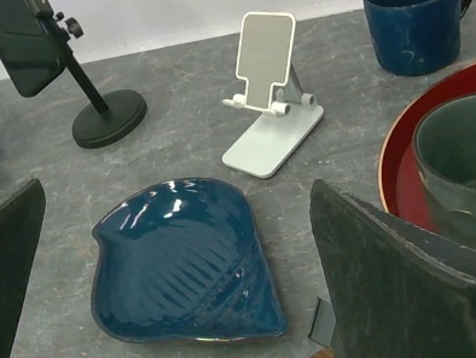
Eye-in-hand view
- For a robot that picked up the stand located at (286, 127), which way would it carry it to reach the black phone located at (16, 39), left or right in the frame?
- left
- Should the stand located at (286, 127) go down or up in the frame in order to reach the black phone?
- up
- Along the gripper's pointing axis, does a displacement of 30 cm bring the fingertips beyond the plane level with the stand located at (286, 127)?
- yes
